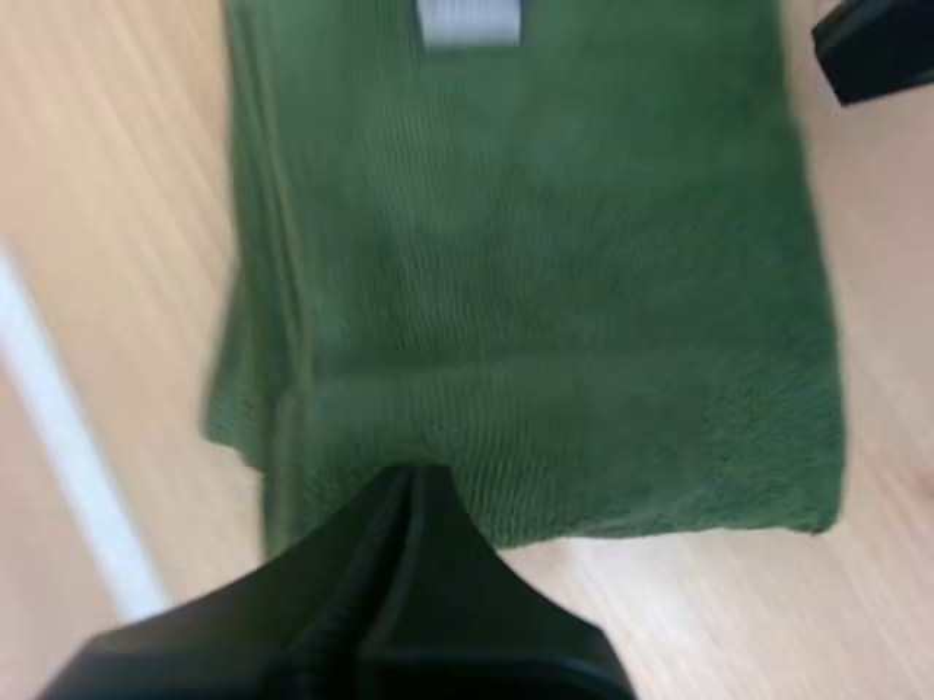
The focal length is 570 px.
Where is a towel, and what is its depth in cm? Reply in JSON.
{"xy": [540, 290], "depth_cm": 18.7}
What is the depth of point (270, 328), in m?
0.183
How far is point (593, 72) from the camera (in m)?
0.198
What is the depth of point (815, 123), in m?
0.214
